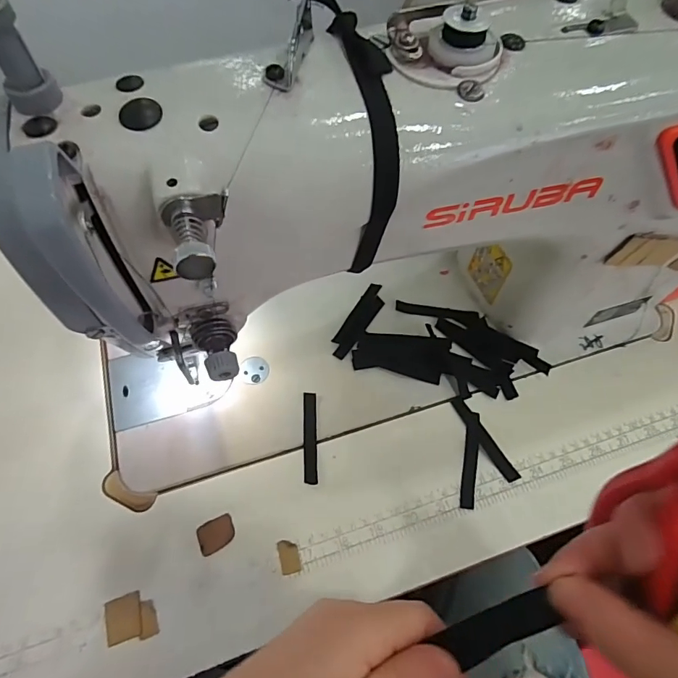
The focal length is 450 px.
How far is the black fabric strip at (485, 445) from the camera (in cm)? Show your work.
Edges: (456, 397), (514, 481)
True size ≈ 7.8 cm
Apparent size = √((514 − 456)² + (481 − 397)²) = 102 px
Depth = focal length × true size ÷ apparent size = 450 × 7.8 ÷ 102 = 34.4 cm
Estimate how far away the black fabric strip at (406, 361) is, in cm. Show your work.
Edges: (352, 350), (447, 367)
True size ≈ 8.1 cm
Apparent size = √((447 − 352)² + (367 − 350)²) = 97 px
Depth = focal length × true size ÷ apparent size = 450 × 8.1 ÷ 97 = 37.6 cm
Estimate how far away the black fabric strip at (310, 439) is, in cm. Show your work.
Edges: (309, 392), (310, 485)
True size ≈ 7.1 cm
Apparent size = √((310 − 309)² + (485 − 392)²) = 93 px
Depth = focal length × true size ÷ apparent size = 450 × 7.1 ÷ 93 = 34.4 cm
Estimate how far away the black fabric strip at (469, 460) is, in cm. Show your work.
Edges: (473, 413), (466, 509)
True size ≈ 7.2 cm
Apparent size = √((473 − 466)² + (509 − 413)²) = 96 px
Depth = focal length × true size ÷ apparent size = 450 × 7.2 ÷ 96 = 33.8 cm
